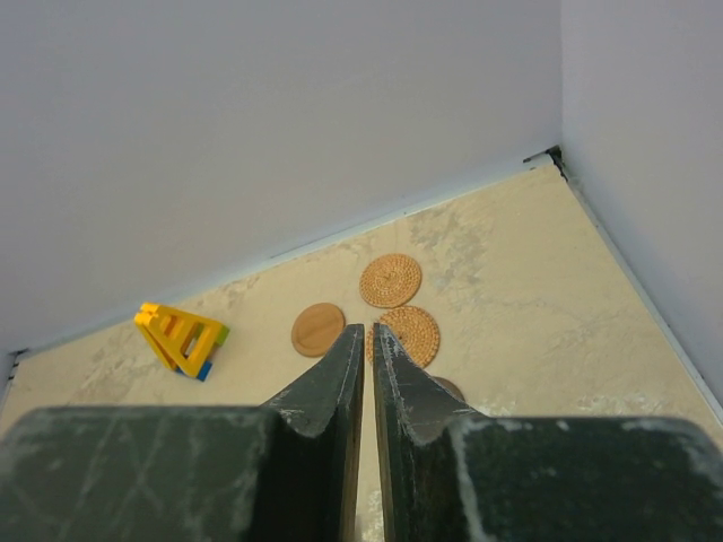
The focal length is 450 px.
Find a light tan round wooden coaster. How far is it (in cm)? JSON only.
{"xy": [320, 322], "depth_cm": 69.1}
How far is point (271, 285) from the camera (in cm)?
77.9
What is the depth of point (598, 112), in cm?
56.4
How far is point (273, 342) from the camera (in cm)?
70.8
